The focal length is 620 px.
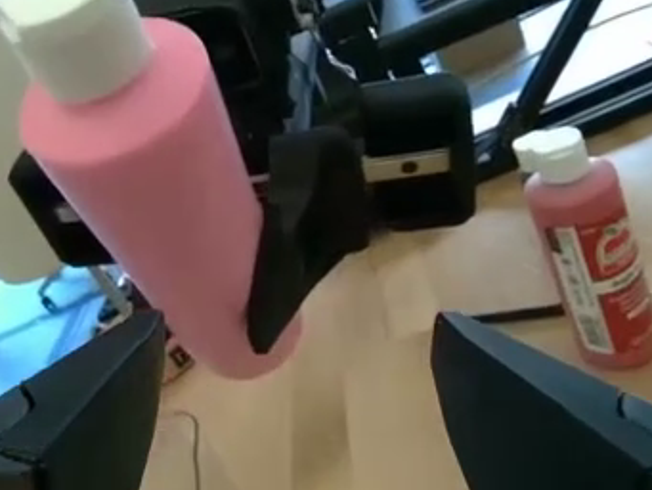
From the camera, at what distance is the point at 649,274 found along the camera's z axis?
485mm

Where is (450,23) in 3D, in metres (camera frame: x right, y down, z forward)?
(0.189, -0.344, 0.988)

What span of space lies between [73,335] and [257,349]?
2780mm

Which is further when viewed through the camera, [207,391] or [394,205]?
[207,391]

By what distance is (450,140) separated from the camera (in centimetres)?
22.9

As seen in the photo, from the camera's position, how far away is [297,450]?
483mm

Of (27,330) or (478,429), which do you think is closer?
(478,429)

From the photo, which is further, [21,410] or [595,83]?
[595,83]

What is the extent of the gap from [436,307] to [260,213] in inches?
14.92

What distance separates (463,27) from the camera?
39.04 inches

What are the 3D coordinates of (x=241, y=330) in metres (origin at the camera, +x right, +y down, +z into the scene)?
(-0.027, 0.027, 0.196)

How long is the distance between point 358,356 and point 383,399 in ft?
0.19

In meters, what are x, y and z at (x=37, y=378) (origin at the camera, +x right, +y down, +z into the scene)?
(-0.036, 0.017, 0.074)

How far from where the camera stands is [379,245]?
0.67m

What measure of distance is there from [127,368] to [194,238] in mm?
80

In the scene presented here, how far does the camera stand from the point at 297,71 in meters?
0.25

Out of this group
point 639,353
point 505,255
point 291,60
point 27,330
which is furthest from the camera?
point 27,330

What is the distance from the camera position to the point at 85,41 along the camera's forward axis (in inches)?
4.61

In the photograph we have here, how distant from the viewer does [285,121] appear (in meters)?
0.24

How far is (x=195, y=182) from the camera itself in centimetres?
14.5

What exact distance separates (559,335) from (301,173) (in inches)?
12.77

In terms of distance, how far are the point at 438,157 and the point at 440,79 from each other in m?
0.03

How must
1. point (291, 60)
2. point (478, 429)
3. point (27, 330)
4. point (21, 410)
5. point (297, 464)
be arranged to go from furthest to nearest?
point (27, 330) → point (297, 464) → point (291, 60) → point (478, 429) → point (21, 410)
